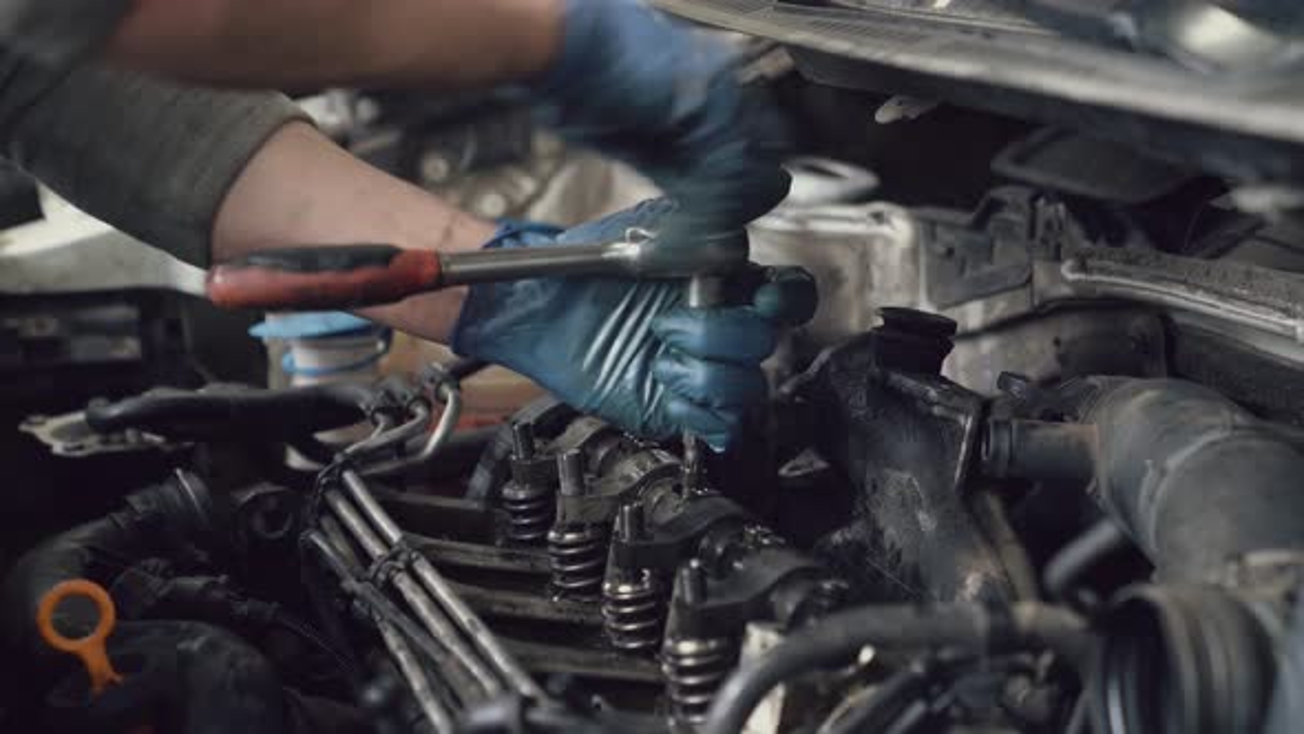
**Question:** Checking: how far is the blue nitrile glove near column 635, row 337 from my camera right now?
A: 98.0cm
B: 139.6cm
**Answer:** A: 98.0cm

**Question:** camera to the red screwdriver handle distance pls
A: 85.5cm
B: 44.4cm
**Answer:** A: 85.5cm

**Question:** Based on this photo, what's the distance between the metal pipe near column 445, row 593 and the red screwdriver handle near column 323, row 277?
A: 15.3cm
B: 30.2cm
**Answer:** A: 15.3cm

